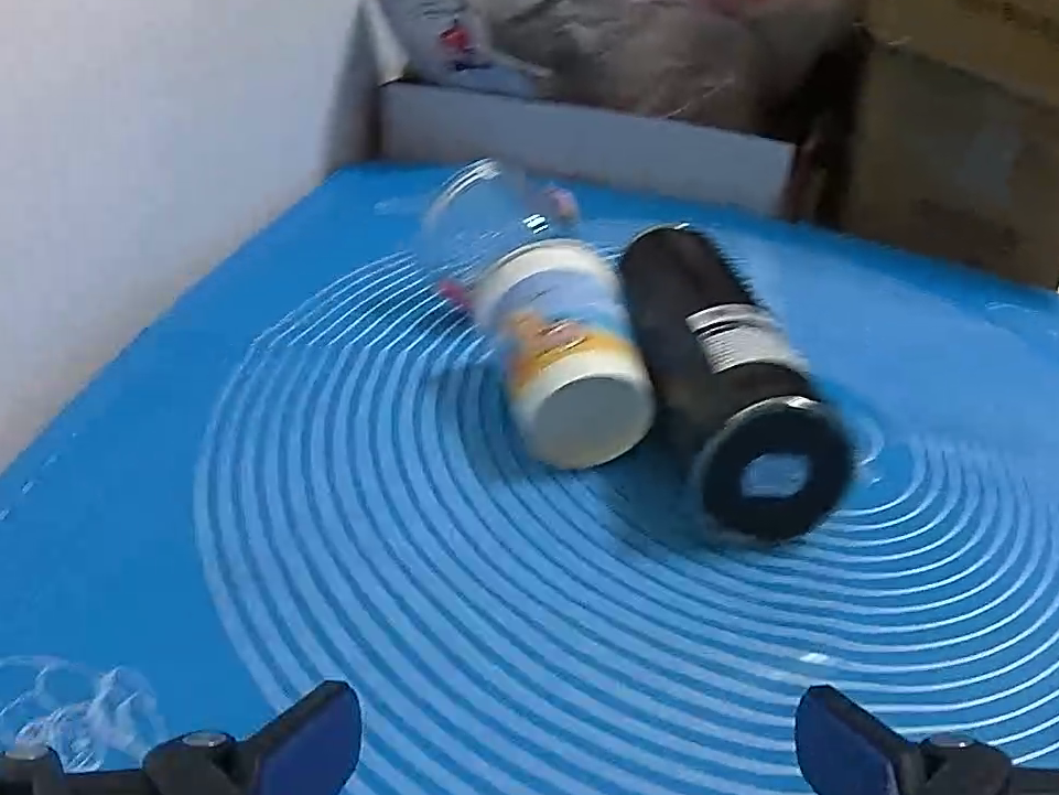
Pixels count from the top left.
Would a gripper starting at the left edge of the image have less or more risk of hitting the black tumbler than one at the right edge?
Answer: less
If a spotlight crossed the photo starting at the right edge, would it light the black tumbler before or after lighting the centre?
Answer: before
